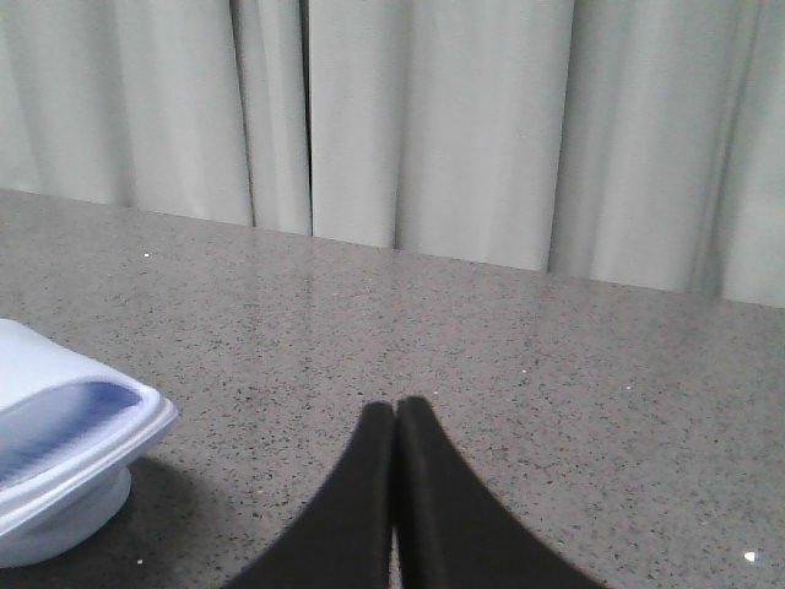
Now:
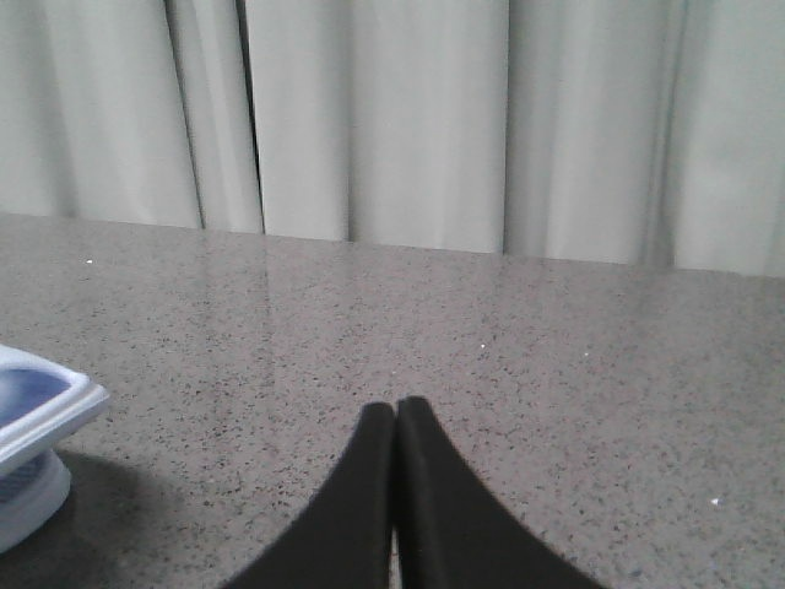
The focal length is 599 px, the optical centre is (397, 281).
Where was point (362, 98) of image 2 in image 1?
[417, 109]
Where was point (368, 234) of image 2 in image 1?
[414, 243]
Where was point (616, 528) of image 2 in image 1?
[650, 576]
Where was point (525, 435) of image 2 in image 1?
[563, 470]
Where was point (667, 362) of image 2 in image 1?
[711, 403]
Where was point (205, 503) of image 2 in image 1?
[254, 514]
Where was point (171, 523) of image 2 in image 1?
[222, 532]
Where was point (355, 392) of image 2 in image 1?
hidden
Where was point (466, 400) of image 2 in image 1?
[506, 428]
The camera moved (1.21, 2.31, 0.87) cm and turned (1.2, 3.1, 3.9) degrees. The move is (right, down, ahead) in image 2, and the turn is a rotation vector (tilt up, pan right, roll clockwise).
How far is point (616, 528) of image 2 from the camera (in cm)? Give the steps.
In image 1: (650, 576)
Lens distortion: small
Corrected for the turn = (650, 576) rotated by (-1.2, -3.1, -3.9) degrees = (634, 568)
Shift in y = 568 − 528 = 40 px
Pixels from centre = 568 − 281 = 287 px
Depth = (focal length × move down − pixels from centre × move ahead) ÷ shift = (599 × 2.31 − 287 × 0.87) ÷ 40 = (1383.69 − 249.69) ÷ 40 = 1134 ÷ 40 = 28.4 cm
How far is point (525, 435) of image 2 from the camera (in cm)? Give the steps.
In image 1: (563, 470)
Lens distortion: small
Corrected for the turn = (563, 470) rotated by (-1.2, -3.1, -3.9) degrees = (542, 471)
Shift in y = 471 − 435 = 36 px
Pixels from centre = 471 − 281 = 190 px
Depth = (focal length × move down − pixels from centre × move ahead) ÷ shift = (599 × 2.31 − 190 × 0.87) ÷ 36 = (1383.69 − 165.3) ÷ 36 = 1218.39 ÷ 36 = 33.8 cm
